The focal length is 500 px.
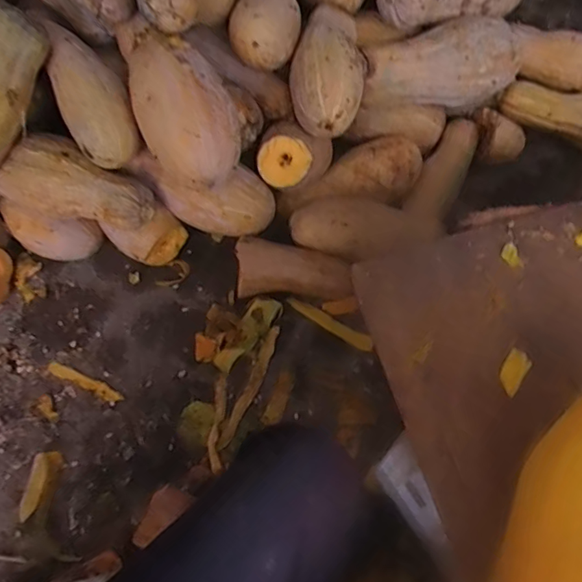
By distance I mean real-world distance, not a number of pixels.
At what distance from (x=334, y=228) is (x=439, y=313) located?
1.385 feet

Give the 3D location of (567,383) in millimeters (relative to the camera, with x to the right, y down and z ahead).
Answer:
(274, 92, 490)

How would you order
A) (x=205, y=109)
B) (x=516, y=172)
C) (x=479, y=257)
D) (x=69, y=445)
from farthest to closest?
(x=516, y=172) → (x=69, y=445) → (x=205, y=109) → (x=479, y=257)

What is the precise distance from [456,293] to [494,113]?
0.68 m

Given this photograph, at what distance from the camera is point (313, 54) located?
0.83 metres

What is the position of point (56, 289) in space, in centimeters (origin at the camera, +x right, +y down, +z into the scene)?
(-48.6, -0.4, 104.2)

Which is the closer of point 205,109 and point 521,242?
point 521,242

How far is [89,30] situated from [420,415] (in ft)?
2.60

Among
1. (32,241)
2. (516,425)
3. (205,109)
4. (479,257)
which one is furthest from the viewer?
(32,241)

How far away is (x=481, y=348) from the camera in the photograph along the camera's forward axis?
0.51 meters

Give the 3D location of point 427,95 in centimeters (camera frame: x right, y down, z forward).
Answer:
(25.9, -37.1, 96.3)

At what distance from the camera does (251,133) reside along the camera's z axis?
92.4cm

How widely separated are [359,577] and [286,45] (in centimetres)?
85.8

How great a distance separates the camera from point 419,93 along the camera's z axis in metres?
0.96

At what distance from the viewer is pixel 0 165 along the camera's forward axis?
861mm

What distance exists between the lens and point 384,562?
74.6 cm

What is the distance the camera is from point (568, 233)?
0.58m

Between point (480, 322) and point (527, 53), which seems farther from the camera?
point (527, 53)

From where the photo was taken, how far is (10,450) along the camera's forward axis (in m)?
0.87

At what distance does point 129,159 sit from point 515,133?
768mm

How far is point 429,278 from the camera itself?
1.834ft

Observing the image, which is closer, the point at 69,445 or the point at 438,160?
the point at 69,445

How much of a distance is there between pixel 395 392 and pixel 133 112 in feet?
2.06
